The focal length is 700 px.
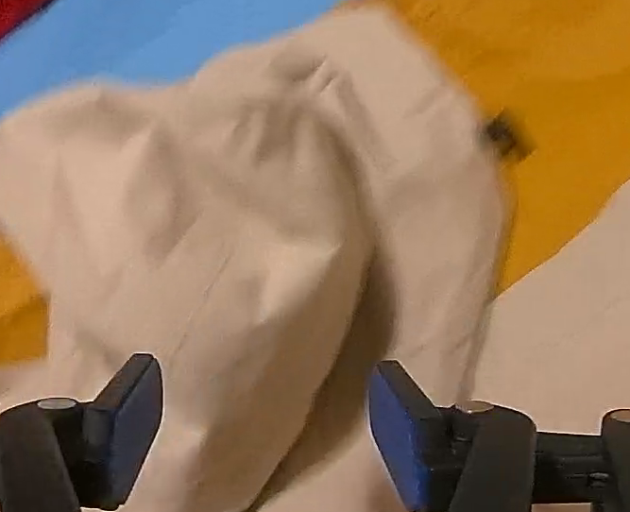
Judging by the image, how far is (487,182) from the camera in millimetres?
309

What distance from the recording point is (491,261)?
0.962ft

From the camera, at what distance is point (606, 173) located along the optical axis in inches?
11.44

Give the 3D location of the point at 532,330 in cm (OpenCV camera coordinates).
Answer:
(8.8, 3.0, 27.5)

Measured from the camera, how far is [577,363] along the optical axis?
10.21 inches

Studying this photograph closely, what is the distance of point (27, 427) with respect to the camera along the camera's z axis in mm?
88

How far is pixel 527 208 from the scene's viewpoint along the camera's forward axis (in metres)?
0.301

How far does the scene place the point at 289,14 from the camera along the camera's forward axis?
0.473m

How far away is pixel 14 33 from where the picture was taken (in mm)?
708

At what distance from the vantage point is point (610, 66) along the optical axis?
31.7 centimetres
